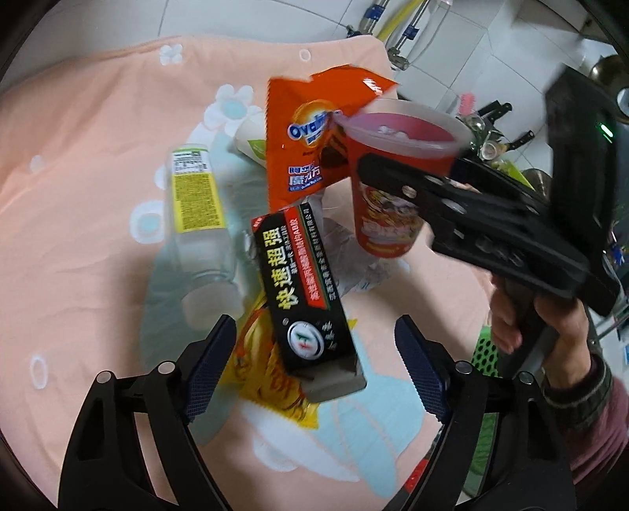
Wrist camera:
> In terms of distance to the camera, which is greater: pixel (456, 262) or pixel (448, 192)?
pixel (456, 262)
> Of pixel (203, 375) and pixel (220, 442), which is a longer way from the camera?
pixel (220, 442)
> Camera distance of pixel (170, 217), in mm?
145 millimetres
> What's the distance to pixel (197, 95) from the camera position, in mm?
252 millimetres
